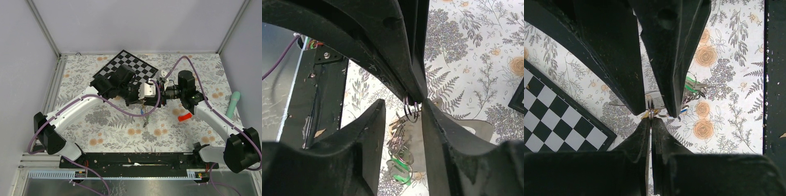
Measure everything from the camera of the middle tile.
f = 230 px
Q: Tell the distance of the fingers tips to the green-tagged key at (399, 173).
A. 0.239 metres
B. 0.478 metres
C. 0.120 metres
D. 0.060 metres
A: A. 0.239 metres
